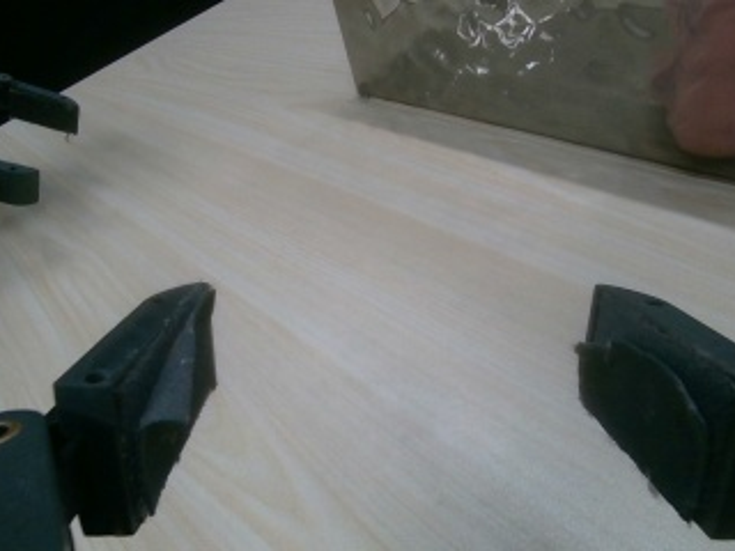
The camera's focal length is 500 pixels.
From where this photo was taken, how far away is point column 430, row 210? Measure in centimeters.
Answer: 24.2 centimeters
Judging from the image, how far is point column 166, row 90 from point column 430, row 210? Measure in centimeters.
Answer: 30.3 centimeters
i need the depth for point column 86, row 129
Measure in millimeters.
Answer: 407 millimeters
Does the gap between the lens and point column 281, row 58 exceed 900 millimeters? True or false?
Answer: false
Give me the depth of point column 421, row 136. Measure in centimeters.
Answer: 28.6 centimeters
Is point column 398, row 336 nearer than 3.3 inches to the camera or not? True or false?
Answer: false
